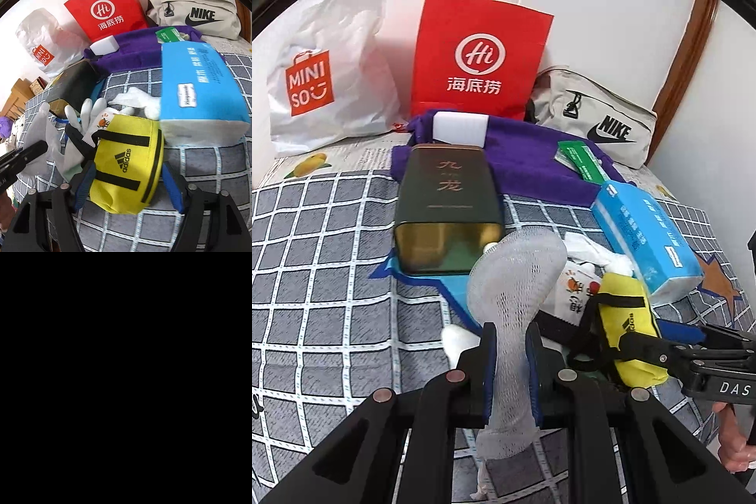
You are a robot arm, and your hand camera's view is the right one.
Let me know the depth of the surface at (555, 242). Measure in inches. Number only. 4.9
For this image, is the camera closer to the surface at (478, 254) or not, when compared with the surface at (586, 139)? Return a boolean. true
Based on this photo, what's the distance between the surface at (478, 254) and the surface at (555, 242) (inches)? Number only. 3.1
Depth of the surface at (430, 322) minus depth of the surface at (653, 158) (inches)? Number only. -20.0
